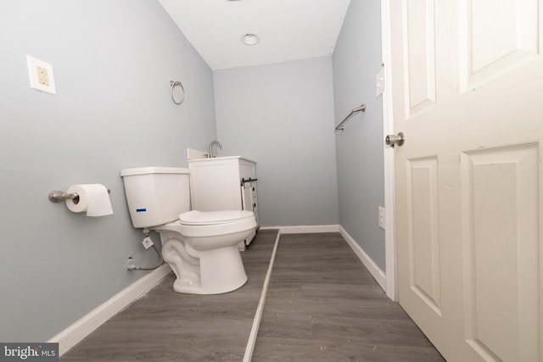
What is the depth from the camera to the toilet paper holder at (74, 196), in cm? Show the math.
Opposite edges: (48, 196), (109, 194)
True span across the line of sight ≈ 23.0 cm
Span in the image = √((109 − 48)² + (196 − 194)²) = 61 px
Focal length ≈ 200 px
Depth = focal length × true span / span in the image = 200 × 23.0 / 61 = 75.4 cm
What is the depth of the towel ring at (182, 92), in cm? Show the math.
Opposite edges: (177, 80), (178, 105)
True span across the line of sight ≈ 18.6 cm
Span in the image = √((178 − 177)² + (105 − 80)²) = 25 px
Depth = focal length × true span / span in the image = 200 × 18.6 / 25 = 148.8 cm
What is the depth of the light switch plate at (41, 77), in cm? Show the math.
Opposite edges: (26, 55), (56, 93)
True span across the line of sight ≈ 17.8 cm
Span in the image = √((56 − 26)² + (93 − 55)²) = 48 px
Depth = focal length × true span / span in the image = 200 × 17.8 / 48 = 74.2 cm
